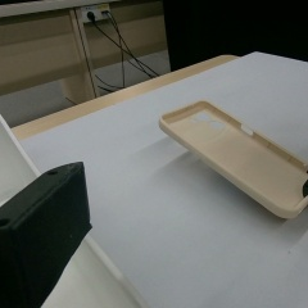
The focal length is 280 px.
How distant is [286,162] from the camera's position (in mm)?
273

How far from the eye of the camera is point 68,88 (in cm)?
214.5

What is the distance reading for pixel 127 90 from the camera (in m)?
0.58

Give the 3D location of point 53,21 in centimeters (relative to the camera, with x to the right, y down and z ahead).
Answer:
(-52.1, -69.7, 153.2)

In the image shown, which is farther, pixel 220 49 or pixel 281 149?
pixel 220 49

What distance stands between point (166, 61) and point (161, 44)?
396 millimetres

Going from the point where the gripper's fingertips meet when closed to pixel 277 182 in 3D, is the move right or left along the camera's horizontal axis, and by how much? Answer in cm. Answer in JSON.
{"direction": "right", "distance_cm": 9.4}

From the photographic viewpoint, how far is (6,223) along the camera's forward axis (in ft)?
0.21

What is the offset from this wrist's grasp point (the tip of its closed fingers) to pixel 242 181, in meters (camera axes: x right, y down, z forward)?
(0.053, 0.017, 0.127)

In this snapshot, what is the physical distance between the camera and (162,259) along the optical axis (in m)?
0.22

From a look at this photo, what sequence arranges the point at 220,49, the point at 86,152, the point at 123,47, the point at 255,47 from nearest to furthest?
the point at 86,152 → the point at 255,47 → the point at 220,49 → the point at 123,47

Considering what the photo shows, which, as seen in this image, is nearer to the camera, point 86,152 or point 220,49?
point 86,152

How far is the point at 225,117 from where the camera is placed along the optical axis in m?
0.32

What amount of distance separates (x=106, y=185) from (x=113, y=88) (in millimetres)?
1992

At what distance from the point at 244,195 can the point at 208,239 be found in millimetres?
64

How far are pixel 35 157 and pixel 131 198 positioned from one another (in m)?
0.16

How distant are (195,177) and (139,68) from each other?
178.9 cm

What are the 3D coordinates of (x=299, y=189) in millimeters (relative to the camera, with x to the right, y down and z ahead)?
(136, 33, 244)

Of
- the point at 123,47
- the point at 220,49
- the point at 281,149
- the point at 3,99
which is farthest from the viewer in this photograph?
the point at 3,99

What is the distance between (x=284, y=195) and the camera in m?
0.24

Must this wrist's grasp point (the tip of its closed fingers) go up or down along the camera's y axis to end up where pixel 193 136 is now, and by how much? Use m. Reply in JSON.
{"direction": "up", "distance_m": 0.026}

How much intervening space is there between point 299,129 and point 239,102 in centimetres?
11.4

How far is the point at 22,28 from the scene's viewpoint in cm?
147.4

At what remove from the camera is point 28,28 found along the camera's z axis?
1488 mm

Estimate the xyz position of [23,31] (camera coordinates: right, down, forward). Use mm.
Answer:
(-645, -614, 1482)

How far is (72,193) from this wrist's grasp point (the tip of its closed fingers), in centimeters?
5.4

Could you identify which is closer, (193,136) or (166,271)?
(166,271)
